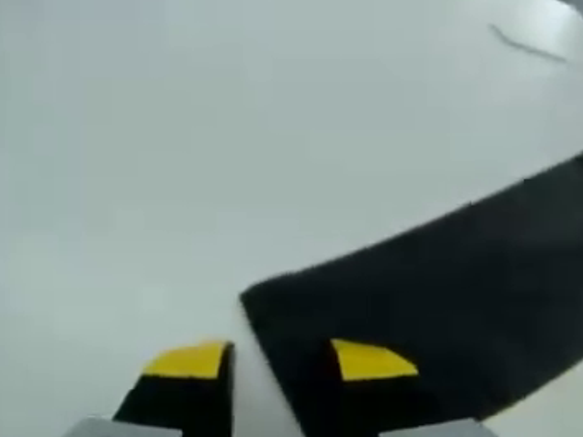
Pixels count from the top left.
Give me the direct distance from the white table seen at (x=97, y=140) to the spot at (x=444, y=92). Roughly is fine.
Approximately 255 millimetres.

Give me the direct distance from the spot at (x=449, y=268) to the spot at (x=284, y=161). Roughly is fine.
Approximately 102 millimetres.

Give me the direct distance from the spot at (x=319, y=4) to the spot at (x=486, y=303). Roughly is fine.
Approximately 354 millimetres.

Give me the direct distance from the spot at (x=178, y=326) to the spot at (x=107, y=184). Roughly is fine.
Approximately 91 millimetres.

